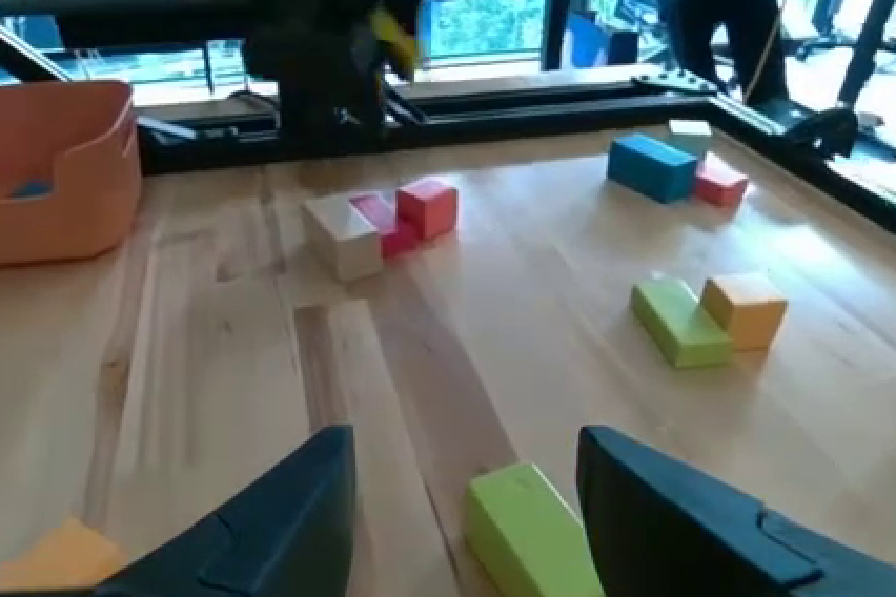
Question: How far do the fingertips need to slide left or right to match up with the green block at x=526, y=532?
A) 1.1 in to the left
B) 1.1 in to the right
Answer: B

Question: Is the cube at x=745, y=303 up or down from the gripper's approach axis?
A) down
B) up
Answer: A

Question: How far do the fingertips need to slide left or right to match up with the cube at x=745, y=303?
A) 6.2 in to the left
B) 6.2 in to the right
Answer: B

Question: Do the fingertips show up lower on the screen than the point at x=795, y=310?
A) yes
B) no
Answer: A

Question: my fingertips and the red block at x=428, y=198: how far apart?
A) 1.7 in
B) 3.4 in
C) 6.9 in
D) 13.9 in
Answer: D

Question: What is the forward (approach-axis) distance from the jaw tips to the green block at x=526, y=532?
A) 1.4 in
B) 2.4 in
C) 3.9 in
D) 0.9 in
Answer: C

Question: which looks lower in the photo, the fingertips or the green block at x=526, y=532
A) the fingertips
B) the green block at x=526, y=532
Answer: B

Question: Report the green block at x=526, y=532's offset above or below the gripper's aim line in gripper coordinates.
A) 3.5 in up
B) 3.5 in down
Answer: B

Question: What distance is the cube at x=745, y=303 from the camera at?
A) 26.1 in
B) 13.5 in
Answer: B

